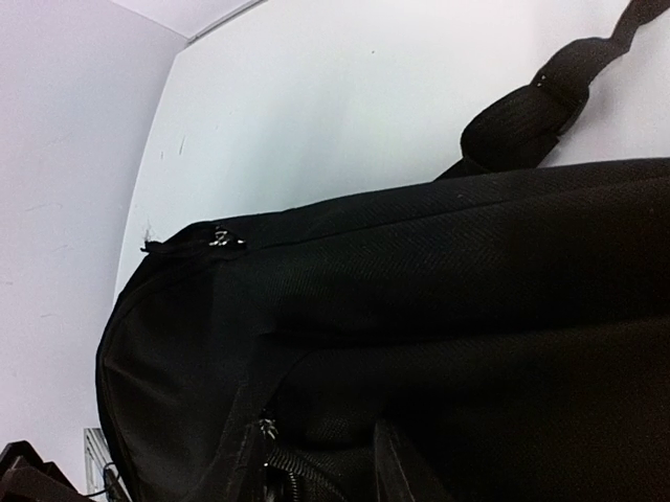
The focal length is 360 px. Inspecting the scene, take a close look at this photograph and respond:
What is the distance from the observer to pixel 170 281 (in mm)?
176

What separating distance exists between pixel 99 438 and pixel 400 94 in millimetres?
701

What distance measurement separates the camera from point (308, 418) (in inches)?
3.84

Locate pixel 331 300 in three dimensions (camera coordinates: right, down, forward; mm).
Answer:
(1, 15, 109)

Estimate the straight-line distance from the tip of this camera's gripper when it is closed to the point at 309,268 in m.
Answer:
0.050

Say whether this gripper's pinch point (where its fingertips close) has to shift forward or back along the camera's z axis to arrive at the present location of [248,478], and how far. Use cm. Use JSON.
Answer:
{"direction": "back", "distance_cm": 3.0}

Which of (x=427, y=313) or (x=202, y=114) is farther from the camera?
(x=202, y=114)

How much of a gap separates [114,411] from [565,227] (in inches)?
10.79

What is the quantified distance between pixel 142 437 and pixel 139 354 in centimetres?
6.2

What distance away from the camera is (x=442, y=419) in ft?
0.264

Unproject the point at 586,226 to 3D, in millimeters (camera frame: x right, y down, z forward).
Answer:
(55, -5, 63)

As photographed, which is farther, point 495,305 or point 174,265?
point 174,265

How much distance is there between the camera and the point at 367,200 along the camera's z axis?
0.351 feet

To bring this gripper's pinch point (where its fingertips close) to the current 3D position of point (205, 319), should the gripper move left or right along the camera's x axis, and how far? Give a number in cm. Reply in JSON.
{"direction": "left", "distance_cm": 6.3}

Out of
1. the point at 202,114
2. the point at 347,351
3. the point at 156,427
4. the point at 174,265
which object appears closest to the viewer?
the point at 347,351

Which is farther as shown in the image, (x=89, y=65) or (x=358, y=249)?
(x=89, y=65)

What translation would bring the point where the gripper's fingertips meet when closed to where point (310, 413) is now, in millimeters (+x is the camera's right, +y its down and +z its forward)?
(-7, -4, 4)

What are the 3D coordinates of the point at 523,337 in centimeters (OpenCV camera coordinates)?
(4.4, 1.9, 7.2)

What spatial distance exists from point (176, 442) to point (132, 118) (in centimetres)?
52.5

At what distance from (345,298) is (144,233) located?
1.456ft

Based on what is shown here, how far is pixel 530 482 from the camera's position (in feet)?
0.206

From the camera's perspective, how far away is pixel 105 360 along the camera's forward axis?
213 millimetres

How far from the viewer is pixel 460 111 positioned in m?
0.193

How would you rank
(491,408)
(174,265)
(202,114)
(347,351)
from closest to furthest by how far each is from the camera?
(491,408) → (347,351) → (174,265) → (202,114)

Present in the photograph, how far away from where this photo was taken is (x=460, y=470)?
7.5 cm

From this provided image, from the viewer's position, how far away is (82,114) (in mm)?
452

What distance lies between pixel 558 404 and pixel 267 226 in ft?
0.363
